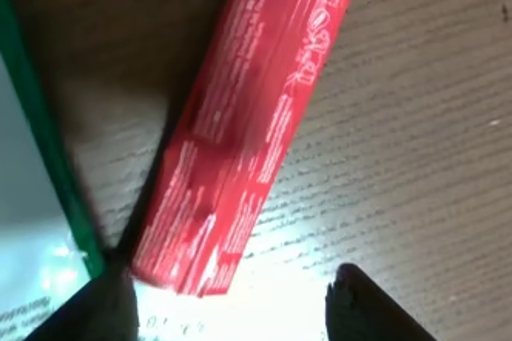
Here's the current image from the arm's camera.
lateral/vertical alignment correction for the red packet at (256, 97)
A rough figure will do.
=> 1 cm to the right, 2 cm up.
Going 6 cm along the direction the fingers point: short of the red packet at (256, 97) still? Return a boolean.
=> False
